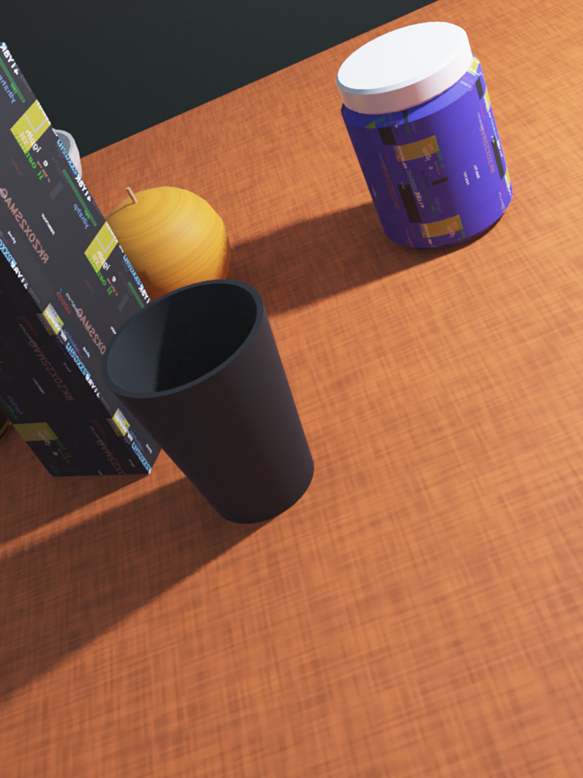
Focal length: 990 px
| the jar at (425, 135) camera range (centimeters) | 51.9 |
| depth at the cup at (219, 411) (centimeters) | 40.7 |
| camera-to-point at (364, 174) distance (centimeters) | 56.4 |
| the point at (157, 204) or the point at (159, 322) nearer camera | point at (159, 322) |
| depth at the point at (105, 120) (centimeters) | 116.3 |
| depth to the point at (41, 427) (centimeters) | 51.4 |
